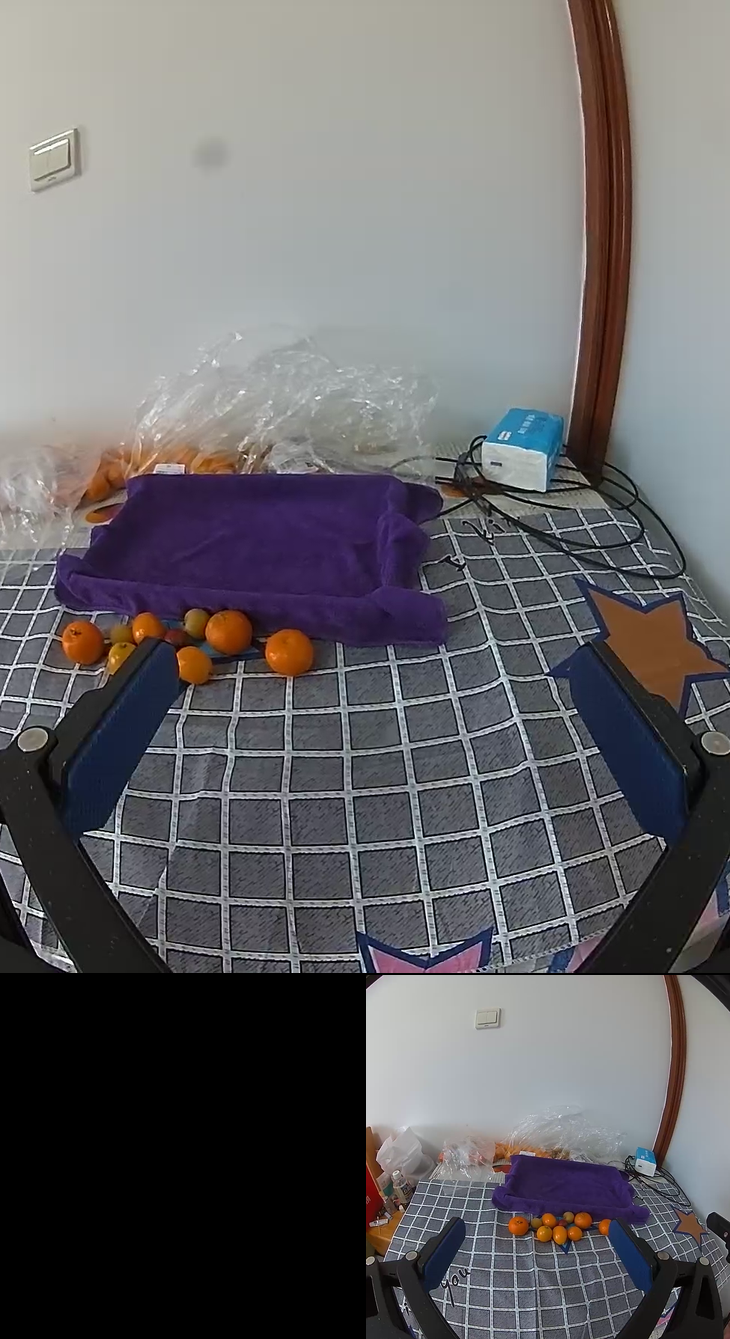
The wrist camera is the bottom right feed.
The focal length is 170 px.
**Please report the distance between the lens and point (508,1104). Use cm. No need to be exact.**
60

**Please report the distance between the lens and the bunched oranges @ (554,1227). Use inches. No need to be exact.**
14

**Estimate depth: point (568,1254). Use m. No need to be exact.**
0.30

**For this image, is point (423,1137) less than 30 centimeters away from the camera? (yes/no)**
no

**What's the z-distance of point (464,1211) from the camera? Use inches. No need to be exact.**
15

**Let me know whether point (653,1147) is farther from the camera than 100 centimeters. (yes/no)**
no

